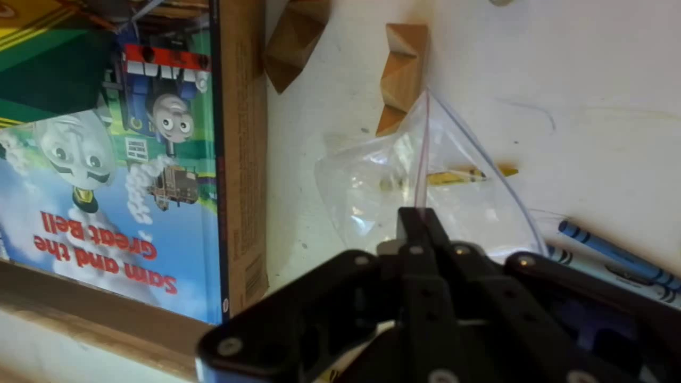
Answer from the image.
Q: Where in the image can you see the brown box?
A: x=245, y=132
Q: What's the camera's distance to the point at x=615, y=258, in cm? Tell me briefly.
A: About 23.3 centimetres from the camera.
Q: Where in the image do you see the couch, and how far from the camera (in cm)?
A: I can't spot any couch.
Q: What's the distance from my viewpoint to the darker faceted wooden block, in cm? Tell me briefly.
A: I'd say 23.1 centimetres.
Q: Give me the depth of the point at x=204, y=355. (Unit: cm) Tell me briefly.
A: 8.1 centimetres from the camera.
